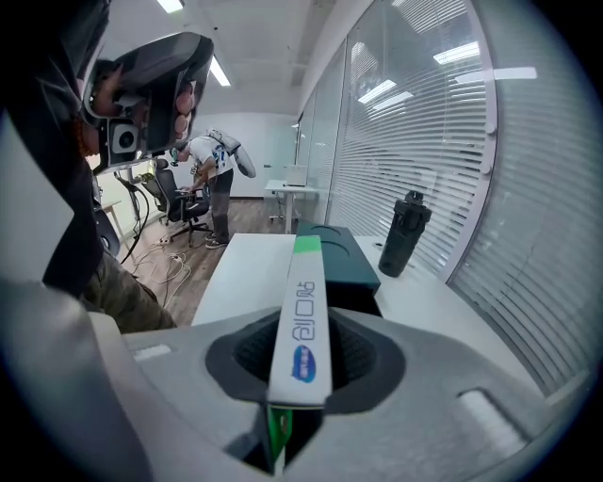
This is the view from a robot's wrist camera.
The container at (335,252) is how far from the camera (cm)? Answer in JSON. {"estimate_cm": 28.1}
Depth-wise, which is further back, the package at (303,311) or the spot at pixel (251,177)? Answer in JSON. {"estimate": "spot at pixel (251,177)"}
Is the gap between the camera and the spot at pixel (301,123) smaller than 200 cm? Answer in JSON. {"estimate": false}
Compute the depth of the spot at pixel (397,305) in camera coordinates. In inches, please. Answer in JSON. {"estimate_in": 9.6}
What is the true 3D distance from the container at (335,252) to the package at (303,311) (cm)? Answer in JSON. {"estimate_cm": 21.6}
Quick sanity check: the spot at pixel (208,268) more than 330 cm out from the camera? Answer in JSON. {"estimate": false}
